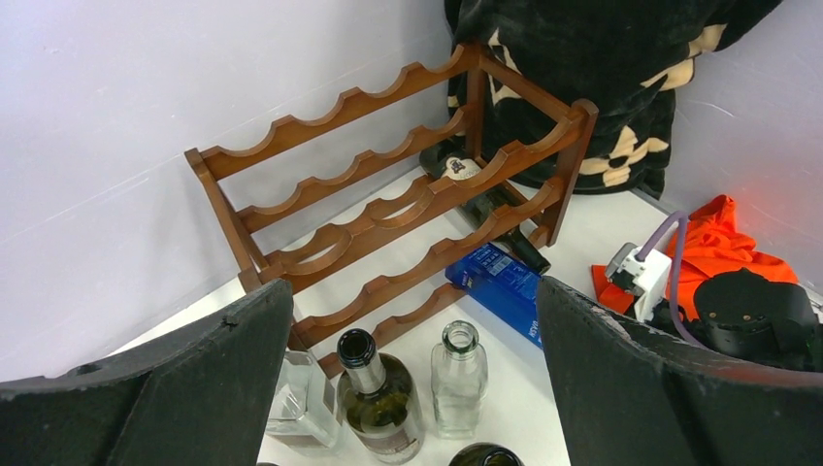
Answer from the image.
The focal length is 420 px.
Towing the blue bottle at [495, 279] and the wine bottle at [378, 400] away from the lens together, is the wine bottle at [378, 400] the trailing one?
yes

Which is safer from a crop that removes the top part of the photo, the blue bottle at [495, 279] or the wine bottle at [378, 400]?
the wine bottle

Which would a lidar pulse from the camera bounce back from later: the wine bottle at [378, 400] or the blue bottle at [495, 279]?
the blue bottle

